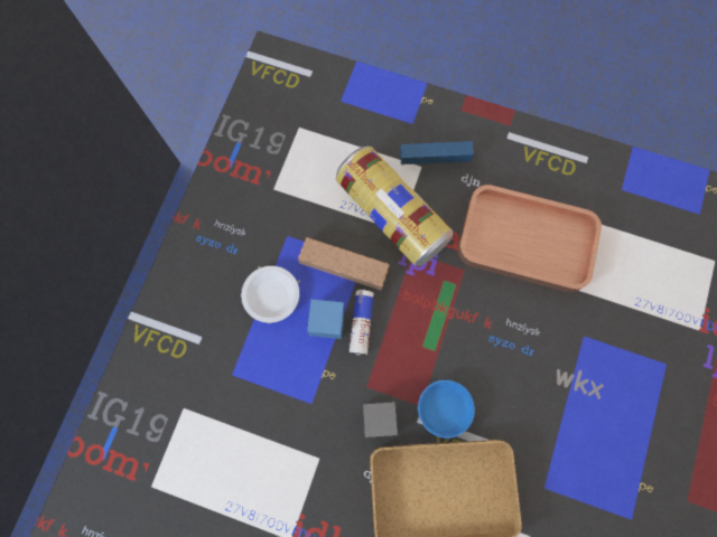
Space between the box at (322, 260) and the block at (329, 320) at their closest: 3 cm
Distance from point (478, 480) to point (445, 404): 8 cm
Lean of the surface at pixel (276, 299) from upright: 90°
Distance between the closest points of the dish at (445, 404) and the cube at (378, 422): 2 cm
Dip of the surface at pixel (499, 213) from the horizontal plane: 0°
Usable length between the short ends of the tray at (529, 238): 13 cm
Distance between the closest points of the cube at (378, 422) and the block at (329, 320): 7 cm
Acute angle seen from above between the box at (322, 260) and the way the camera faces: 70°
